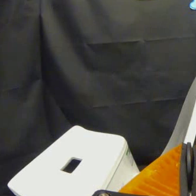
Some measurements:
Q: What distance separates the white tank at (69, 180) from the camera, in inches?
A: Roughly 14.2 in.
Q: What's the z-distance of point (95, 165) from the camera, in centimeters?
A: About 41.5 cm.
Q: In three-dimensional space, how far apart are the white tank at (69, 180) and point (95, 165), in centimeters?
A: The distance is about 8.1 cm.
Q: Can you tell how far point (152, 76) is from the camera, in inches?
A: That's 41.2 in.
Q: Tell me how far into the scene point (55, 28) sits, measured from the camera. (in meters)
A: Somewhere near 1.098 m.
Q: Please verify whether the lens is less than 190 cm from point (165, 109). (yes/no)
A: Yes.
